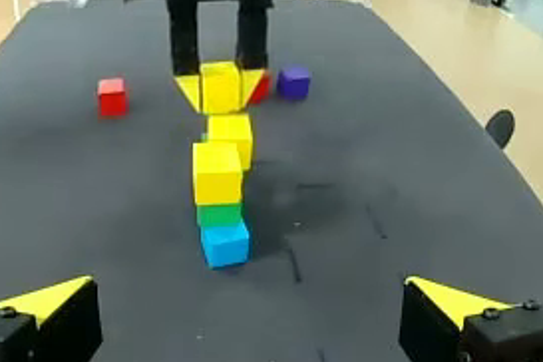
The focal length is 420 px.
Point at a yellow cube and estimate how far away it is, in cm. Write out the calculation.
Position in the image: (215, 160)
Endpoints: (217, 144), (217, 203)
Size in the image = 203 − 144 = 59 px
Real size ≈ 4.0 cm
Depth = focal length × real size / size in the image = 420 × 4.0 / 59 = 28.5 cm
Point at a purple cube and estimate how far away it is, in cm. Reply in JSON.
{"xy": [295, 80], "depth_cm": 49.5}
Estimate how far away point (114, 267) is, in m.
0.295
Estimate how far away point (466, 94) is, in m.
2.191
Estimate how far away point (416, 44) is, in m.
2.672
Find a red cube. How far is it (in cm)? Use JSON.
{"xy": [114, 100], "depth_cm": 44.1}
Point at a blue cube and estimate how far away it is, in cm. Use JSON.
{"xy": [223, 241], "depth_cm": 29.2}
